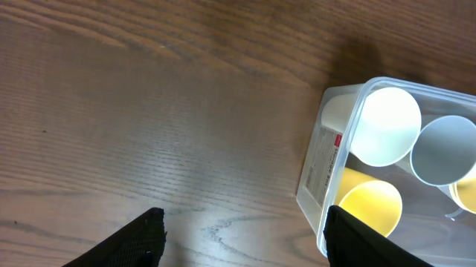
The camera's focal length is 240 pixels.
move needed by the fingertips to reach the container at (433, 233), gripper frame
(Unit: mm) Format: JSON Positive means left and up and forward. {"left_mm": -311, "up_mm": -238, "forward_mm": 203}
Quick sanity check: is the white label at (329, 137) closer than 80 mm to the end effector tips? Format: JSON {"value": false}
